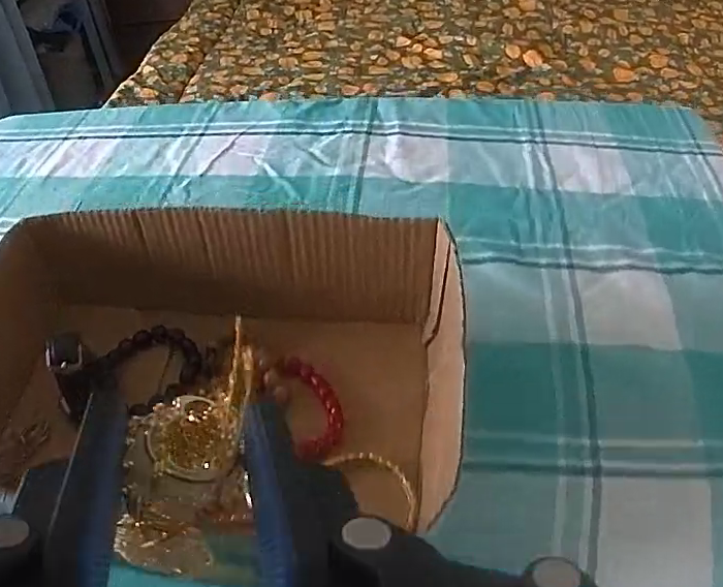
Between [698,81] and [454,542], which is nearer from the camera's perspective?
[454,542]

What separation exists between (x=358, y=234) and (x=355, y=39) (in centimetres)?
123.6

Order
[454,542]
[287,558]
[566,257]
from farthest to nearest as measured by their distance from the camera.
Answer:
[566,257]
[454,542]
[287,558]

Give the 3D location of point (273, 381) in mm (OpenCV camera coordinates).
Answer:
(-54, 55, 389)

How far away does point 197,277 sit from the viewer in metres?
0.42

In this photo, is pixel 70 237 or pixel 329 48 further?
pixel 329 48

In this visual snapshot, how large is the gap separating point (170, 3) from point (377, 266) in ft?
7.04

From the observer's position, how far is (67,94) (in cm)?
203.5

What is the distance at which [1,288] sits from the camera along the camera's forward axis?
0.37 m

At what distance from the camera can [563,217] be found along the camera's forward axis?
514 mm

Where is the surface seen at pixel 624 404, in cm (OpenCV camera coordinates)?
(17.4, 7.2, 38.3)

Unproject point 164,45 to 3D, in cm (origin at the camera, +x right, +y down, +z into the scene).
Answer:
(-48.7, -64.1, 149.4)

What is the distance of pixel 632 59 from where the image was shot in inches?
52.63

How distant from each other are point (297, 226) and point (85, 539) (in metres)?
0.32

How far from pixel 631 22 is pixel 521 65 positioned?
46.9 centimetres

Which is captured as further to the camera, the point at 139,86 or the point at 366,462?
the point at 139,86

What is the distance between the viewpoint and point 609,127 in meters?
0.61

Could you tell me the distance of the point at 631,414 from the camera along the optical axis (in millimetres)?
377

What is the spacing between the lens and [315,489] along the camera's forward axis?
94 millimetres

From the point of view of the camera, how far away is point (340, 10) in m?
1.61

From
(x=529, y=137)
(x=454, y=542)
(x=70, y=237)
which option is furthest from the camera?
(x=529, y=137)

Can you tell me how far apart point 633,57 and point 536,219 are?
1.10 m

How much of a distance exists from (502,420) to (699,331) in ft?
0.57
